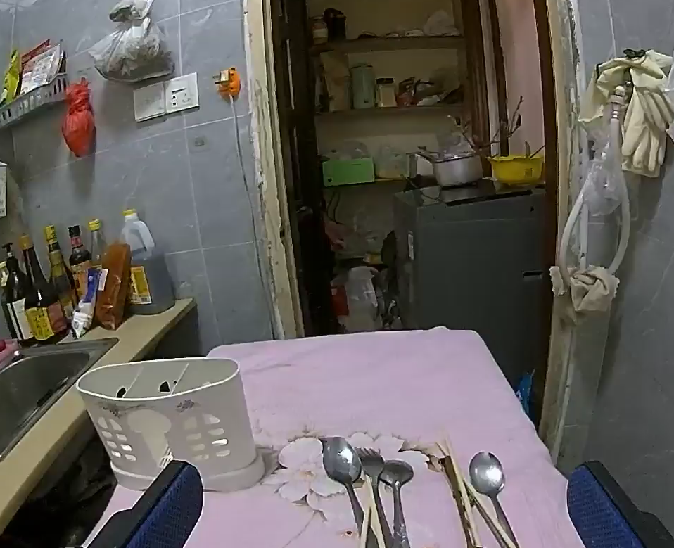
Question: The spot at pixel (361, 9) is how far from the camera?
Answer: 2.03 m

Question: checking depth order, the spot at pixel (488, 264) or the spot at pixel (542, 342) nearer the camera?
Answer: the spot at pixel (542, 342)

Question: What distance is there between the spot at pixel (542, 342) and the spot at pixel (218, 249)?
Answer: 0.93 m

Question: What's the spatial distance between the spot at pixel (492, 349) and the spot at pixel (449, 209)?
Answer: 0.52 m

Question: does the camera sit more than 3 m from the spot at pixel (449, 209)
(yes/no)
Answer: no

